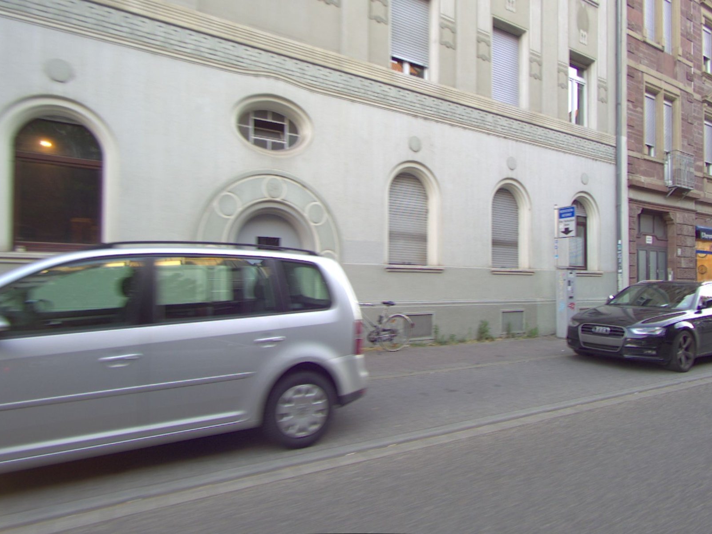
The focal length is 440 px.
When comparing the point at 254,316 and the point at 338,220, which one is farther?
the point at 338,220

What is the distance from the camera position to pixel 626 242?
12.9 m

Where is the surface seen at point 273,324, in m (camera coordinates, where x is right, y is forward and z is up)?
(-0.67, 3.56, -0.44)

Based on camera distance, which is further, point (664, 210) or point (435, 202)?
point (664, 210)

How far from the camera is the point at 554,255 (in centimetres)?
1133

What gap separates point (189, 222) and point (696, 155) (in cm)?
1735

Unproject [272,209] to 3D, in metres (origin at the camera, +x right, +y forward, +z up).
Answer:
(-1.51, 7.95, 0.99)

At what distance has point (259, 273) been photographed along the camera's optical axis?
3.73 m

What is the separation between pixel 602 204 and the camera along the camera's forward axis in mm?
12581

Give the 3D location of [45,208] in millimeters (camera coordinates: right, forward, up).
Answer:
(-7022, 10012, 1259)

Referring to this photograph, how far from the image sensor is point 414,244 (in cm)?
961

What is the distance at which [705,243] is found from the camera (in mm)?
15912

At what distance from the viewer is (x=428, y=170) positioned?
9.50 metres

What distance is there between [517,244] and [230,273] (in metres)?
8.39

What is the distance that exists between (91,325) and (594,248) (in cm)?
1289

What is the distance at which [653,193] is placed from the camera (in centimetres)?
1378

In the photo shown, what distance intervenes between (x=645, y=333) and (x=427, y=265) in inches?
160

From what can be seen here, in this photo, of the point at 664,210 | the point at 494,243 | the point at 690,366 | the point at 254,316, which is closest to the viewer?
the point at 254,316

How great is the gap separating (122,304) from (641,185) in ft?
49.1

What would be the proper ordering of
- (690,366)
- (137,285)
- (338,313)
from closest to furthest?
(137,285) → (338,313) → (690,366)

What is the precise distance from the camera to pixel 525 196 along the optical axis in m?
11.0

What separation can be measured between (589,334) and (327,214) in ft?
16.4

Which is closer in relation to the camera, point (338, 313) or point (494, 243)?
point (338, 313)
